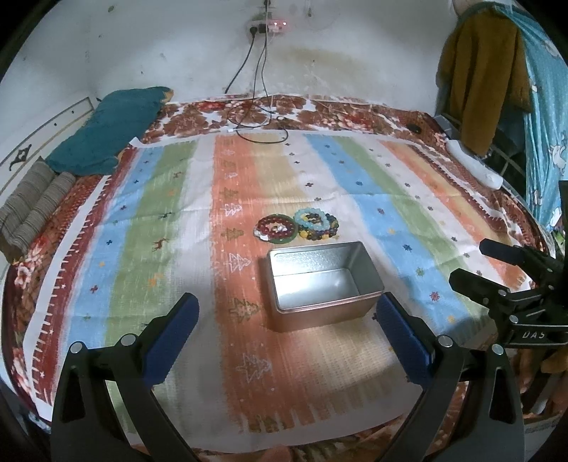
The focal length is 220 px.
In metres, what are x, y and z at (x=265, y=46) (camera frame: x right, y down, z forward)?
(-0.105, -0.891, 0.748)

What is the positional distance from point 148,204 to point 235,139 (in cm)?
38.3

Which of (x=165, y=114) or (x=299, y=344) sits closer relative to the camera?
(x=299, y=344)

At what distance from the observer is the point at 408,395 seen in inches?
7.76

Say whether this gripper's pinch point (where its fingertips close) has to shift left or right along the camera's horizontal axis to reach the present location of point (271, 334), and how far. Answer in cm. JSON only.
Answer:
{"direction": "left", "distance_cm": 2.1}

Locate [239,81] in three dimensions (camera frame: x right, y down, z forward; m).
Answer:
(-0.239, -0.750, 0.860)

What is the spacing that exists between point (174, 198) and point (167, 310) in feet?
0.896

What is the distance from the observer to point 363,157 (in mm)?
682

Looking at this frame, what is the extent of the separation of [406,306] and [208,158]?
601 millimetres

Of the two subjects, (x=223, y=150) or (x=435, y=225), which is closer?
(x=435, y=225)

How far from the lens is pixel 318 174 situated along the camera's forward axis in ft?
1.838

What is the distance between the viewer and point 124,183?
0.476 m

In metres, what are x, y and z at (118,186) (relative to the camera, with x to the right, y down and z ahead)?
(-0.474, -0.135, 0.464)

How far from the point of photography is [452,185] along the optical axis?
656mm

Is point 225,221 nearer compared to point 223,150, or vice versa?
point 225,221

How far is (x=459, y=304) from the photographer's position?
0.304 metres

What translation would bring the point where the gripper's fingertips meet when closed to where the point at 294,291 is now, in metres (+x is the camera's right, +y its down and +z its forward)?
(0.010, 0.050, 0.187)

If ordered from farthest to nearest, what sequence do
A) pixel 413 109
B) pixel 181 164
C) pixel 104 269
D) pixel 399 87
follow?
1. pixel 413 109
2. pixel 399 87
3. pixel 181 164
4. pixel 104 269

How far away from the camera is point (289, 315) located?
23.5 centimetres

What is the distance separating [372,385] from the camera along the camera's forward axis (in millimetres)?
215

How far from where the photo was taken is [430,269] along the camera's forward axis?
366 millimetres

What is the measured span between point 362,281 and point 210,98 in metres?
1.056

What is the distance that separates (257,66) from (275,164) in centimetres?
67.7

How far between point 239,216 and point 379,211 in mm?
314

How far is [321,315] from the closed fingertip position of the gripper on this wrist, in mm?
145

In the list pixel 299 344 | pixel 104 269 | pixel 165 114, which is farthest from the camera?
pixel 165 114

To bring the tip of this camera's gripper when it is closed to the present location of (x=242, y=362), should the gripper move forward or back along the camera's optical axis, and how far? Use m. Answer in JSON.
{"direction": "forward", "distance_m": 0.102}
